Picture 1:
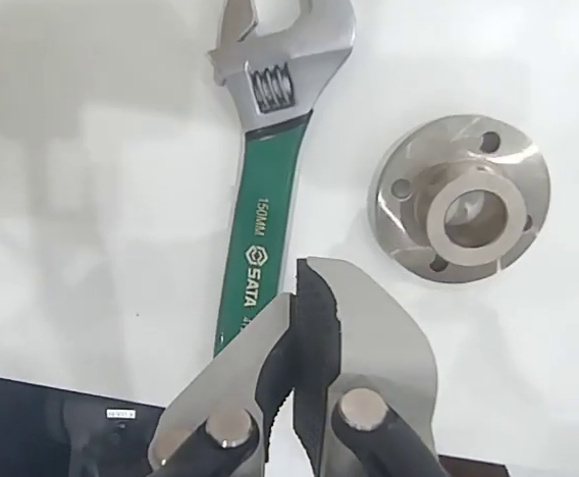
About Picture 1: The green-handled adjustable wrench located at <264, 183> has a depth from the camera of 0.168 m.
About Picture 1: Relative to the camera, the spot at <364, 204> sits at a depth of 0.171 m.
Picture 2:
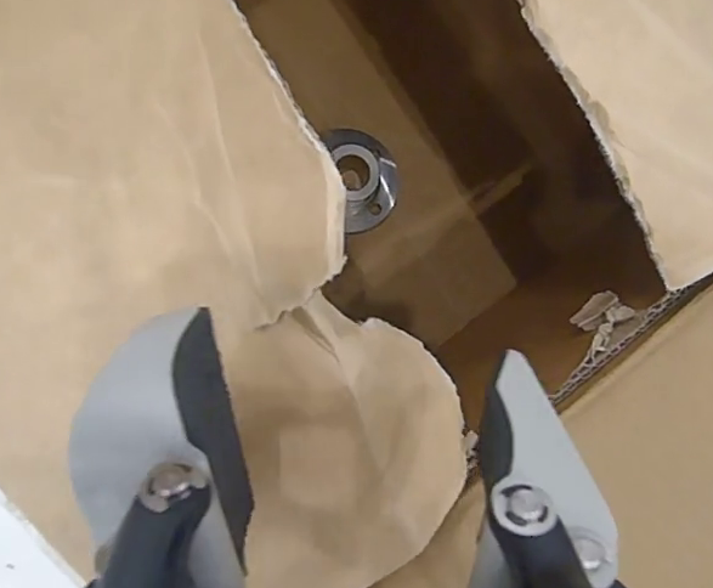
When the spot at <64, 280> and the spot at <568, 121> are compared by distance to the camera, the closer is the spot at <64, 280>.
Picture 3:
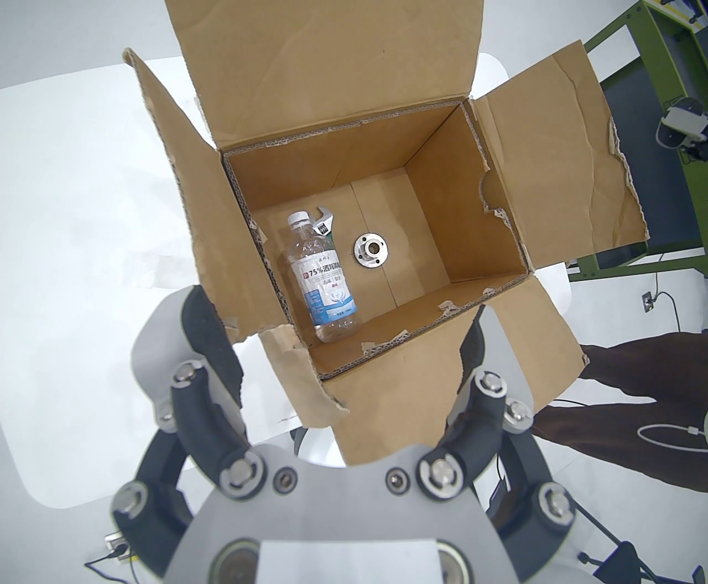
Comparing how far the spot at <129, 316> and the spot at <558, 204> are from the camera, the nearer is the spot at <558, 204>.
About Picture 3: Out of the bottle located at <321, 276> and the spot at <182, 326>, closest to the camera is the spot at <182, 326>.
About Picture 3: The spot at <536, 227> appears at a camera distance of 0.307 m.
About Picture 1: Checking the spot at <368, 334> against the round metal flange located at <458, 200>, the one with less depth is the spot at <368, 334>.
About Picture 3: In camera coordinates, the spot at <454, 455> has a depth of 0.063 m.
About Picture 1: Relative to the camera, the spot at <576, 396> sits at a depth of 0.187 m.
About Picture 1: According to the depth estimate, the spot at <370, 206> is 0.171 m from the camera.
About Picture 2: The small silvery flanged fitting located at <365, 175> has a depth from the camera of 0.320 m.
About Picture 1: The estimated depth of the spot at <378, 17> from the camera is 0.153 m.
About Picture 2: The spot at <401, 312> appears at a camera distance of 0.332 m.
